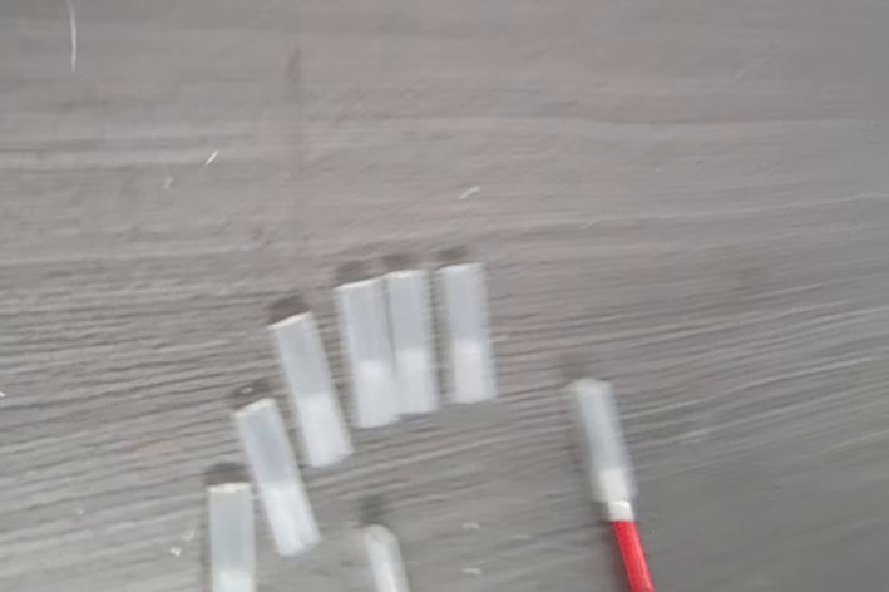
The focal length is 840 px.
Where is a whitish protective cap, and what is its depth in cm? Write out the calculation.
Position in the image: (262, 423)
Endpoints: (251, 404), (301, 552)
Size in pixels = sqrt((301 - 251)^2 + (552 - 404)^2) = 156 px
True size: about 4.4 cm
Depth = focal length * true size / size in pixels = 840 * 4.4 / 156 = 23.7 cm
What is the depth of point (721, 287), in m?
0.33
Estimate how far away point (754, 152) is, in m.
0.34
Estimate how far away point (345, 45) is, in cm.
25.5
